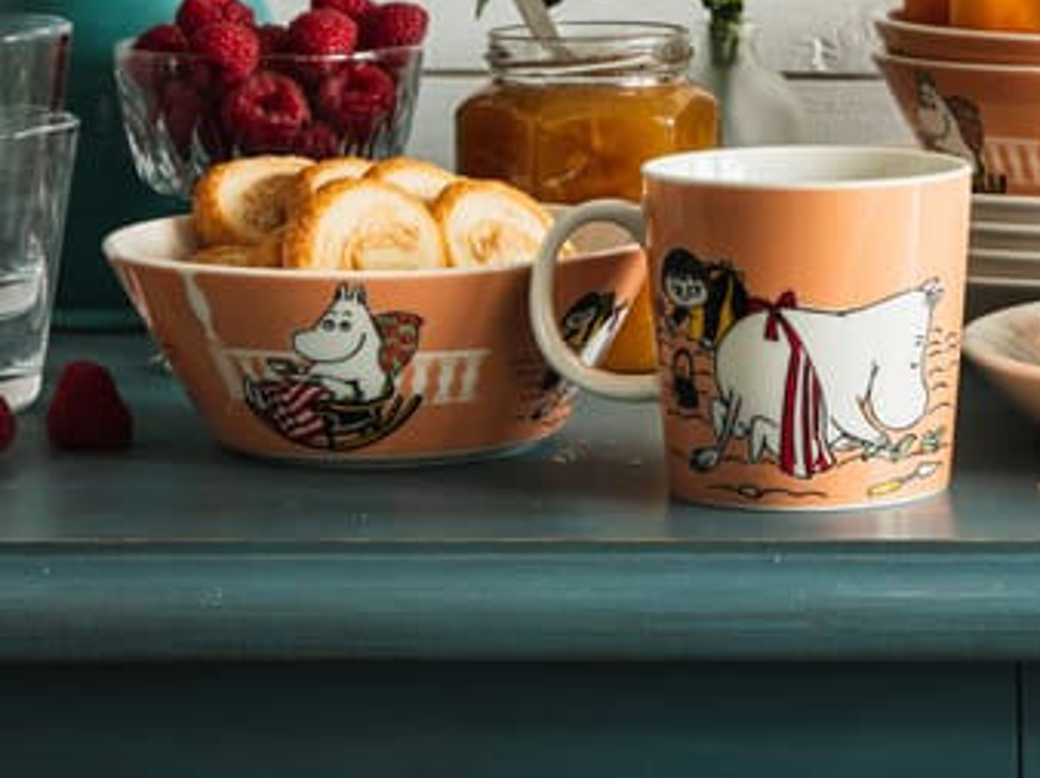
**Question:** The peach colored serving bowl located at <367, 352> is how far from the camera (inches)? Reply in plain English.
**Answer:** Roughly 45.1 in from the viewpoint.

